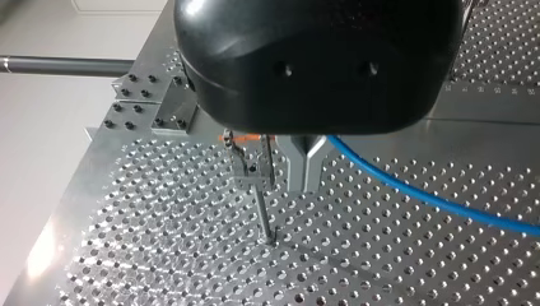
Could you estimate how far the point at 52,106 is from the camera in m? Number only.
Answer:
1.643
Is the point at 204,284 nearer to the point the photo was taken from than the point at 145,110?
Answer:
yes
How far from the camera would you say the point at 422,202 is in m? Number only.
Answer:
0.413
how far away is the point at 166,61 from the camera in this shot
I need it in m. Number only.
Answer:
0.589
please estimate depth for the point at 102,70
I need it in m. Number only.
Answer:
0.647
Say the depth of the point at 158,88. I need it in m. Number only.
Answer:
0.555
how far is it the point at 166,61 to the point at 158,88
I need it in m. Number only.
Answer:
0.058
